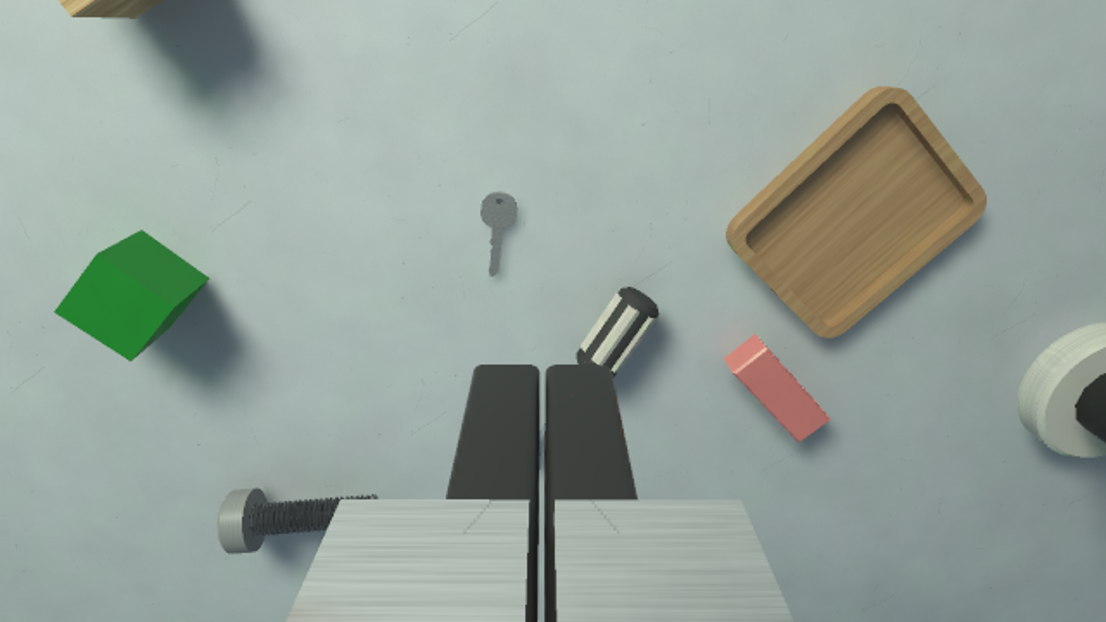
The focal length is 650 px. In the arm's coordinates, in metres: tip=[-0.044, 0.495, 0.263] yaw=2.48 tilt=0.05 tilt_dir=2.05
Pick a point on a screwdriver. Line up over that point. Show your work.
Screwdriver: at (616, 334)
Where the gripper would land: (522, 164)
Gap right in the image ≈ 0.050 m
Gap up in the image ≈ -0.087 m
Image right, in the arm's axes = (cos(yaw), sin(yaw)) = (cos(2.48), sin(2.48)) = (-0.789, 0.614)
Image up, in the arm's axes = (-sin(yaw), cos(yaw)) = (-0.614, -0.789)
Move = gap right × image right + gap up × image up = 0.050 × (-0.789, 0.614) + (-0.087) × (-0.614, -0.789) = (0.014, 0.099) m
New position = tip + move = (-0.044, 0.495) + (0.014, 0.099) = (-0.030, 0.594) m
Distance to move = √(0.014² + 0.099²) = 0.100 m
Lined up already (within 0.02 m)? 0.100 ≥ 0.02, so no
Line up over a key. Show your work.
Key: at (498, 222)
Where the gripper would land: (522, 164)
Gap right in the image ≈ -0.014 m
Gap up in the image ≈ -0.030 m
Image right, in the arm's axes = (cos(yaw), sin(yaw)) = (cos(2.48), sin(2.48)) = (-0.789, 0.614)
Image up, in the arm's axes = (-sin(yaw), cos(yaw)) = (-0.614, -0.789)
Move = gap right × image right + gap up × image up = -0.014 × (-0.789, 0.614) + (-0.030) × (-0.614, -0.789) = (0.029, 0.015) m
New position = tip + move = (-0.044, 0.495) + (0.029, 0.015) = (-0.015, 0.510) m
Distance to move = √(0.029² + 0.015²) = 0.033 m
Lined up already (within 0.02 m)? 0.033 ≥ 0.02, so no
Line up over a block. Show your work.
Block: at (776, 387)
Where the gripper would land: (522, 164)
Gap right in the image ≈ 0.148 m
Gap up in the image ≈ -0.127 m
Image right, in the arm's axes = (cos(yaw), sin(yaw)) = (cos(2.48), sin(2.48)) = (-0.789, 0.614)
Image up, in the arm's axes = (-sin(yaw), cos(yaw)) = (-0.614, -0.789)
Move = gap right × image right + gap up × image up = 0.148 × (-0.789, 0.614) + (-0.127) × (-0.614, -0.789) = (-0.039, 0.191) m
New position = tip + move = (-0.044, 0.495) + (-0.039, 0.191) = (-0.083, 0.686) m
Distance to move = √((-0.039)² + 0.191²) = 0.195 m
Lined up already (within 0.02 m)? 0.195 ≥ 0.02, so no
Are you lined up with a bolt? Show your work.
Bolt: at (260, 519)
Where the gripper would land: (522, 164)
Gap right in the image ≈ -0.161 m
Gap up in the image ≈ -0.209 m
Image right, in the arm's axes = (cos(yaw), sin(yaw)) = (cos(2.48), sin(2.48)) = (-0.789, 0.614)
Image up, in the arm's axes = (-sin(yaw), cos(yaw)) = (-0.614, -0.789)
Move = gap right × image right + gap up × image up = -0.161 × (-0.789, 0.614) + (-0.209) × (-0.614, -0.789) = (0.255, 0.066) m
New position = tip + move = (-0.044, 0.495) + (0.255, 0.066) = (0.211, 0.561) m
Distance to move = √(0.255² + 0.066²) = 0.263 m
Lined up (within 0.02 m)? 0.263 ≥ 0.02, so no
